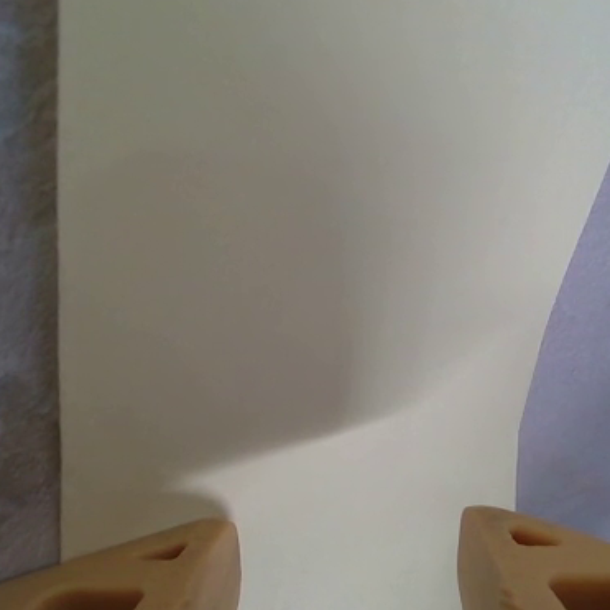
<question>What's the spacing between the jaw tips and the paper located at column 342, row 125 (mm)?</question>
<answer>58</answer>
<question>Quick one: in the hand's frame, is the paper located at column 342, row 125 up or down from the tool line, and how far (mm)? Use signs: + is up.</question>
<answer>57</answer>
